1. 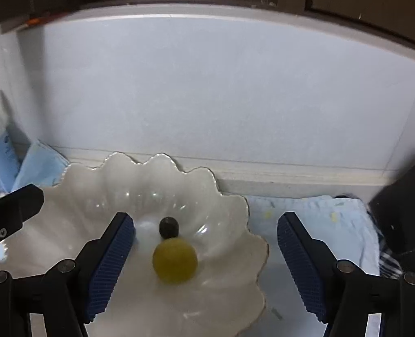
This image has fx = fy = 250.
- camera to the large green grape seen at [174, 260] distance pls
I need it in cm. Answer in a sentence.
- In camera coordinates, the large green grape seen at [174, 260] has a depth of 24.1 centimetres.
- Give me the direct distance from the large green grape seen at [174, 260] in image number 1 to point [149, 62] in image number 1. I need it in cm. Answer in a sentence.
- The direct distance between the large green grape seen at [174, 260] in image number 1 and point [149, 62] in image number 1 works out to 21.5 centimetres.
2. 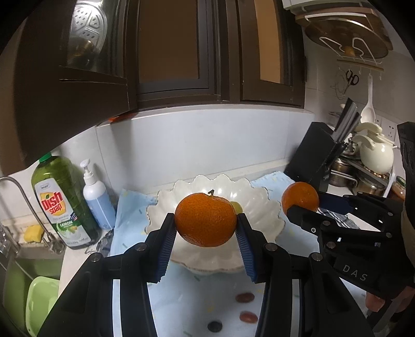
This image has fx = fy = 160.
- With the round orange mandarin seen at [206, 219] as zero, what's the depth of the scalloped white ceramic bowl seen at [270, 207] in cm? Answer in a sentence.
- Measured from the camera, the scalloped white ceramic bowl seen at [270, 207] sits behind the round orange mandarin seen at [206, 219] by 23.8 centimetres.
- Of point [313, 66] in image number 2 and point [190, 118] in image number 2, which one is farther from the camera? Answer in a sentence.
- Out of point [190, 118] in image number 2 and point [313, 66] in image number 2, the one further from the camera is point [313, 66] in image number 2.
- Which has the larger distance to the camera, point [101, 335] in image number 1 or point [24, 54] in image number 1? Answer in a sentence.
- Between point [101, 335] in image number 1 and point [24, 54] in image number 1, the more distant from the lens is point [24, 54] in image number 1.
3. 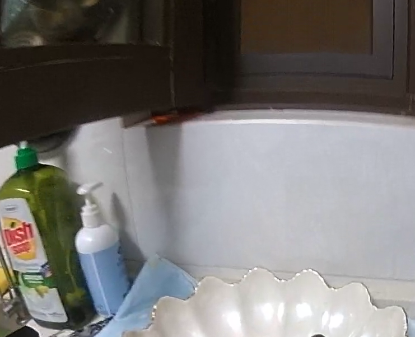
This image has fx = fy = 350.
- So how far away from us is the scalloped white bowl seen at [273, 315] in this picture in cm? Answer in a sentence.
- The camera's distance to the scalloped white bowl seen at [273, 315] comes out to 37.2 centimetres.
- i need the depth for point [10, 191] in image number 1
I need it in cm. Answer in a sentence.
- From where the picture was taken, point [10, 191] in image number 1 is about 32.2 centimetres away.
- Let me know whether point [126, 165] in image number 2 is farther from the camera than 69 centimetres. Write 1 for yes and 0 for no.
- 0
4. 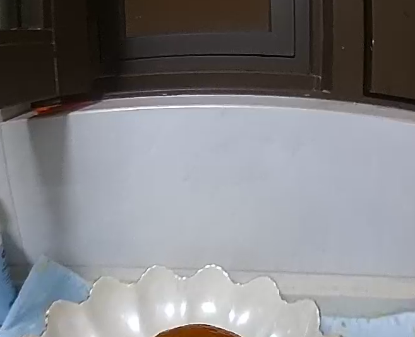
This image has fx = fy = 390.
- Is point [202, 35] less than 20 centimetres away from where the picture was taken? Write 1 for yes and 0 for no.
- 0
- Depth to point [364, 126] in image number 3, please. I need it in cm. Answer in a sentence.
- Relative to the camera, point [364, 126] in image number 3 sits at a depth of 33.9 centimetres.
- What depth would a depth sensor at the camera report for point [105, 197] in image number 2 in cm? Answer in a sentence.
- From where the picture was taken, point [105, 197] in image number 2 is about 31.1 centimetres away.
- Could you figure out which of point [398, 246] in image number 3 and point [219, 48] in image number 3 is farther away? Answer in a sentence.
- Checking point [398, 246] in image number 3 against point [219, 48] in image number 3, the farther from the camera turns out to be point [219, 48] in image number 3.
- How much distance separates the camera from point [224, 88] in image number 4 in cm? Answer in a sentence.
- From the lens, point [224, 88] in image number 4 is about 48.5 centimetres away.
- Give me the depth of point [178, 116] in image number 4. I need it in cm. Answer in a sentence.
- The camera depth at point [178, 116] in image number 4 is 40.0 centimetres.
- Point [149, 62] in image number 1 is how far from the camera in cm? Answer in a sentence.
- The picture puts point [149, 62] in image number 1 at a depth of 25.9 centimetres.
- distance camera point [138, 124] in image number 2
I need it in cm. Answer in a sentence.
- The estimated depth of point [138, 124] in image number 2 from the camera is 32.9 centimetres.
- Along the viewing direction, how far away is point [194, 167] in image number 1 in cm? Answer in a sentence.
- The camera sees point [194, 167] in image number 1 at a depth of 35.1 centimetres.
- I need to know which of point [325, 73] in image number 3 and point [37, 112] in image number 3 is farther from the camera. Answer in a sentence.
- Measured from the camera, the farther of point [325, 73] in image number 3 and point [37, 112] in image number 3 is point [325, 73] in image number 3.
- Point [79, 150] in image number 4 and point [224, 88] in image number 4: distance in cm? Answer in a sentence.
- The Euclidean distance from point [79, 150] in image number 4 to point [224, 88] in image number 4 measures 19.1 centimetres.
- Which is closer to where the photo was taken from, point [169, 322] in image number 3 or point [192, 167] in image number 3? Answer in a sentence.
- Of the two, point [169, 322] in image number 3 and point [192, 167] in image number 3, the one nearest the camera is point [169, 322] in image number 3.
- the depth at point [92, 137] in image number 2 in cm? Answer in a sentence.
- Point [92, 137] in image number 2 has a depth from the camera of 29.4 centimetres.
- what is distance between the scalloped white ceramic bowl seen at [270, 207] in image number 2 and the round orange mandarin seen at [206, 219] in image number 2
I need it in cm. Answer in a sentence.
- Taking depth into account, the scalloped white ceramic bowl seen at [270, 207] in image number 2 and the round orange mandarin seen at [206, 219] in image number 2 are 28.3 centimetres apart.
